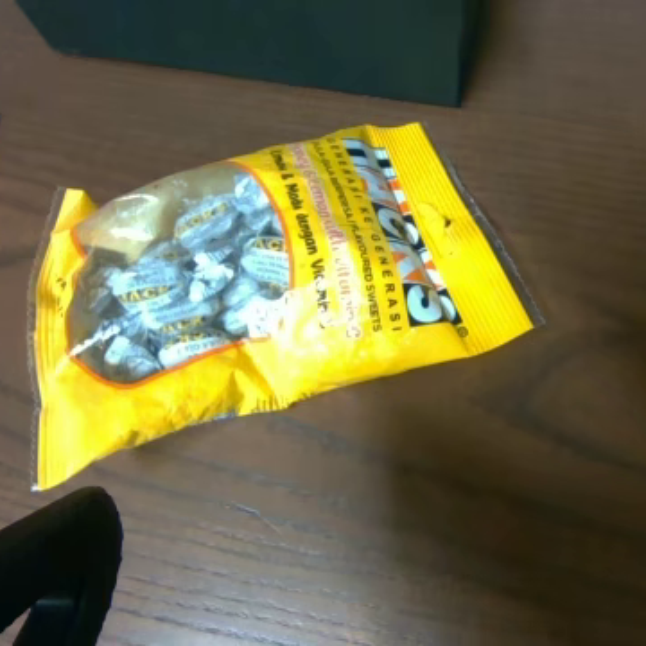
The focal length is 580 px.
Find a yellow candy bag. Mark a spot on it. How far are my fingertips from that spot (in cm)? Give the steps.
Where the fingertips would meet: at (397, 534), depth: about 9.5 cm
Yellow candy bag: at (289, 275), depth: about 18.8 cm
Forward = object depth - fingertip depth = 18.8 - 9.5 = 9.3 cm
Right of the fingertips: about -3.5 cm
Down from the fingertips: about -4.9 cm
Distance = sqrt(forward^2 + right^2 + down^2) = sqrt(9.3^2 + (-3.5)^2 + (-4.9)^2) = 11.1 cm
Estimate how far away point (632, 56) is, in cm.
26.1
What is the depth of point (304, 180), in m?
0.204
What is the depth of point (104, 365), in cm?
18.2
